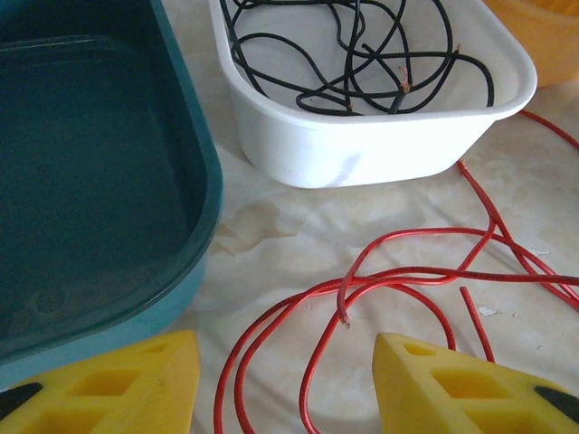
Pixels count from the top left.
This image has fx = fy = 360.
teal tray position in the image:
(109, 181)
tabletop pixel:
(298, 227)
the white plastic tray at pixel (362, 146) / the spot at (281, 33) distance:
171 millimetres
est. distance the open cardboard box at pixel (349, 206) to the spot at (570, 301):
can't see any open cardboard box
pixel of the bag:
not in the image
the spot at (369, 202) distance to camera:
207 millimetres
